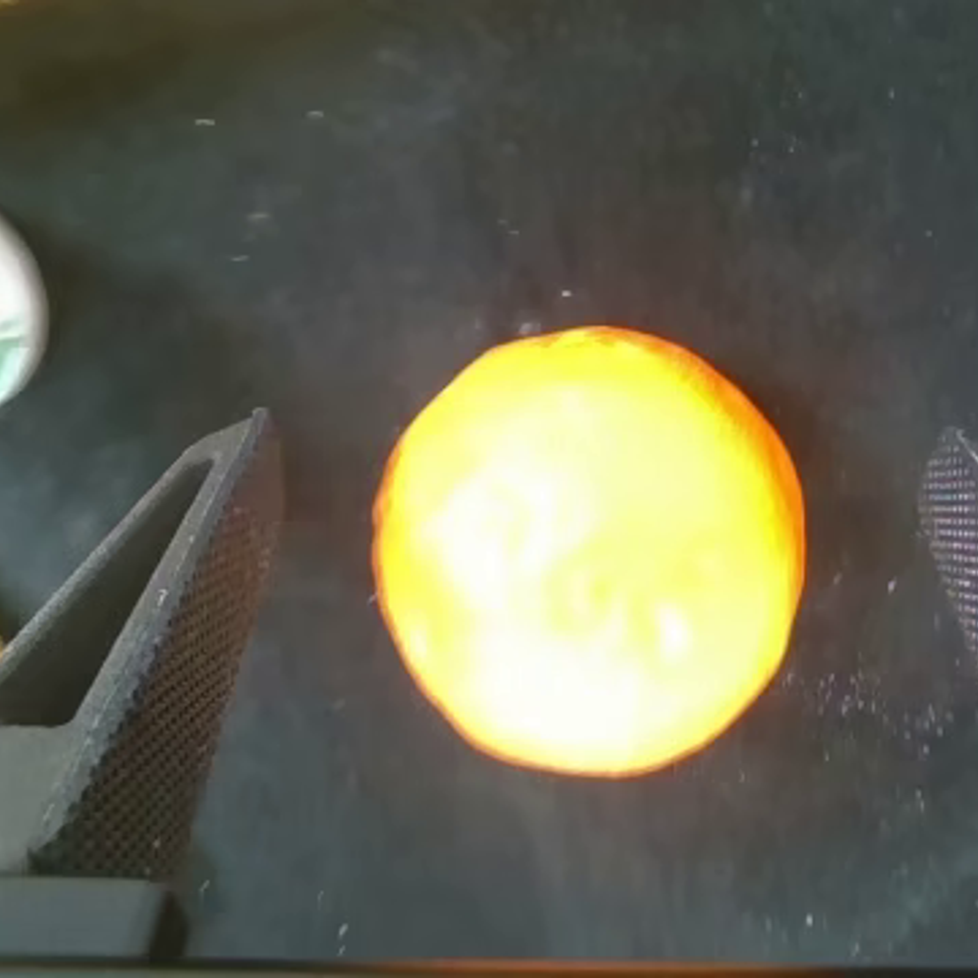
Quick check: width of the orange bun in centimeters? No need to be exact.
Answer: 6 cm.
